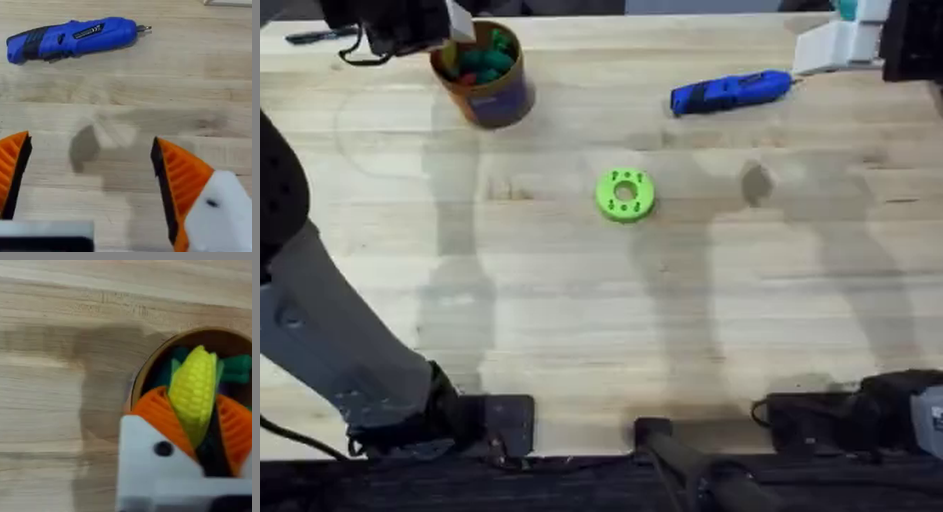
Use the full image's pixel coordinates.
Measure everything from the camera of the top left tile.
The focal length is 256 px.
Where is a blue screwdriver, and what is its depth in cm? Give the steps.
Position in the image: (70, 38)
Opposite edges: (7, 51), (142, 26)
Apparent size = sqrt((142 - 7)^2 + (51 - 26)^2) = 137 px
Real size ≈ 22.0 cm
Distance = focal length * real size / apparent size = 256 * 22.0 / 137 = 41.1 cm
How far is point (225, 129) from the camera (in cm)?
40.4
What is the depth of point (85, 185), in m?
0.411
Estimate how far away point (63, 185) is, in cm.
41.3
